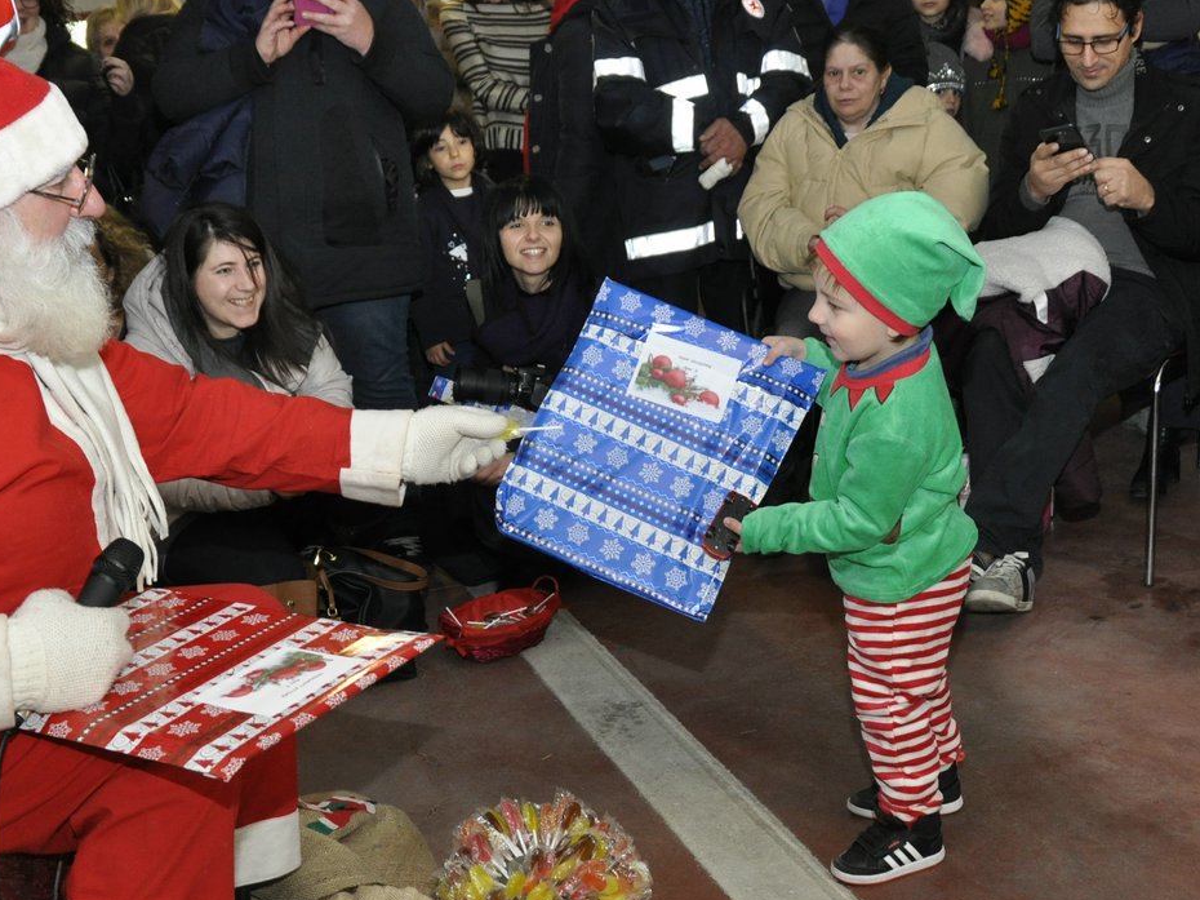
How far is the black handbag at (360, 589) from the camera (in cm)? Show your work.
Endpoints: (306, 562), (429, 579)
Actual size ≈ 37.3 cm
Apparent size = √((429 − 306)² + (579 − 562)²) = 124 px
Focal length ≈ 1560 px
Distance from the camera = focal length × actual size / apparent size = 1560 × 37.3 / 124 = 469.3 cm
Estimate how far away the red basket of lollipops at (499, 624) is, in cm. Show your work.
Endpoints: (445, 642), (560, 604)
Actual size ≈ 36.0 cm
Apparent size = √((560 − 445)² + (642 − 604)²) = 121 px
Distance from the camera = focal length × actual size / apparent size = 1560 × 36.0 / 121 = 464.1 cm
